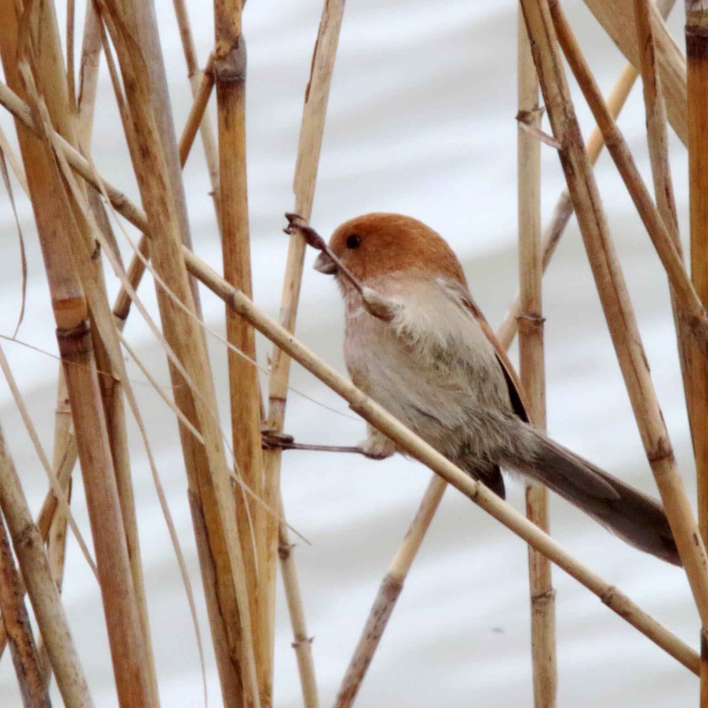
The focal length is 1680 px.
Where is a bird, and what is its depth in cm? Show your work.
Location: (459, 374)
Opposite edges: (329, 240), (676, 564)
Size in pixels = √((676 − 329)² + (564 − 240)²) = 475 px
Actual size ≈ 12.7 cm
Distance = focal length × actual size / size in pixels = 1680 × 12.7 / 475 = 44.9 cm
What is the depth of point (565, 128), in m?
0.329
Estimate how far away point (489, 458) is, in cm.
45.0
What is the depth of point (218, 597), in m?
0.353
